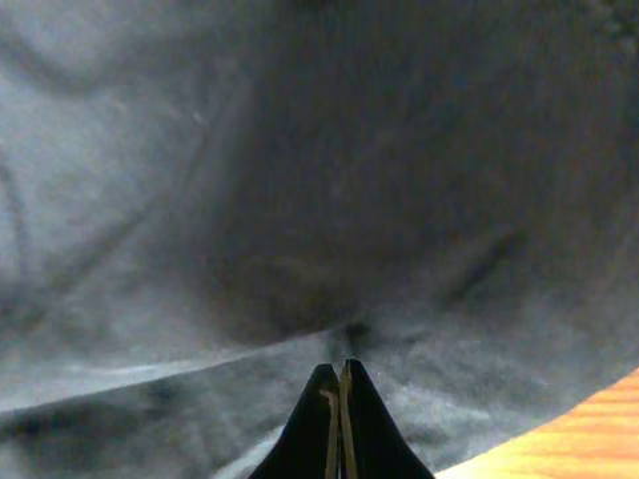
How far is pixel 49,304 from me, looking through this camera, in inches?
5.2 in
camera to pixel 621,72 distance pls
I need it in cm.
10.1 cm
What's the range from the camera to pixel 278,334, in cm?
12.9 cm
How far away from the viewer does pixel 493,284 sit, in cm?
12.0 cm
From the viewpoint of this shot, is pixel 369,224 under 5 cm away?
no
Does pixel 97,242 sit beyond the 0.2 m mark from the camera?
no
